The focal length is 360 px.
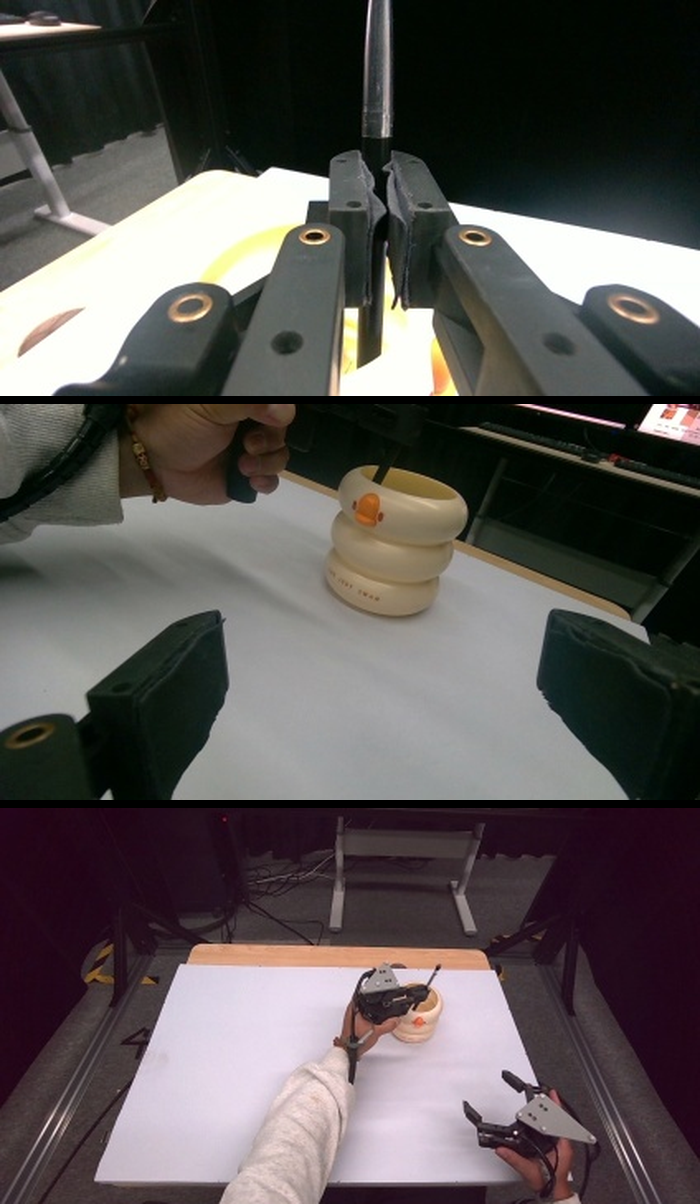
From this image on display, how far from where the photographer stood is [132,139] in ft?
7.438

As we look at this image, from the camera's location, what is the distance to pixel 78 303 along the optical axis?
0.883 feet

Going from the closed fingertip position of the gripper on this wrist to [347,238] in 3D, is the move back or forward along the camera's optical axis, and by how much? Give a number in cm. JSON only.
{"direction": "back", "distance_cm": 2.7}

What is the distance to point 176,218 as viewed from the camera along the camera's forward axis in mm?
368

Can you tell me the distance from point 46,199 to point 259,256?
5.138ft

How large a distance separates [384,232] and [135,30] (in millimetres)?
1156

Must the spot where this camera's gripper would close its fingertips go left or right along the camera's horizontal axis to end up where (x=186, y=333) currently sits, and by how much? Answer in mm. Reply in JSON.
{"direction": "left", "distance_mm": 34}

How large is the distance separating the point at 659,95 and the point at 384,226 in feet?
3.286

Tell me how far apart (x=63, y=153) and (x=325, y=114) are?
5.294 ft

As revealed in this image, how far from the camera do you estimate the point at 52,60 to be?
1717mm

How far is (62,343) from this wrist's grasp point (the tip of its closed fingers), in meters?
0.234

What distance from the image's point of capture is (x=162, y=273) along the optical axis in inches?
10.93

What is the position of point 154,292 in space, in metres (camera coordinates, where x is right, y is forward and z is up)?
(-0.143, 0.260, -0.069)

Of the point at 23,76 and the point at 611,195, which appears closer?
the point at 611,195

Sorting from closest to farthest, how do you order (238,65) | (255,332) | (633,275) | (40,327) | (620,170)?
1. (255,332)
2. (40,327)
3. (633,275)
4. (620,170)
5. (238,65)

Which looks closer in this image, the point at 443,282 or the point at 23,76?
the point at 443,282

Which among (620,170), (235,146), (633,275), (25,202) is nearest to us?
(633,275)

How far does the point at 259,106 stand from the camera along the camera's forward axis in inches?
48.57

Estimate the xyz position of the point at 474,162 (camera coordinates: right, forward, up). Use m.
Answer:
(0.354, 1.019, 0.102)

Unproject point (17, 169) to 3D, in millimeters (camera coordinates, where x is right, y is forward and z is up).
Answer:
(-1243, 1329, 109)

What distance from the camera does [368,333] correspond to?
10.6 cm

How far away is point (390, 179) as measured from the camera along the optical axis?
10.4 centimetres

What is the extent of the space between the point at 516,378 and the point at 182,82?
1.348 meters

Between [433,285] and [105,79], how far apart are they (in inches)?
95.68

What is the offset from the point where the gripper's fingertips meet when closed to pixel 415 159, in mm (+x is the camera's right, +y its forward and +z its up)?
(11, 1, 14)

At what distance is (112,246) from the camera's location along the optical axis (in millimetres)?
331

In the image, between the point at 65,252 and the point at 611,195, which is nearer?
the point at 611,195
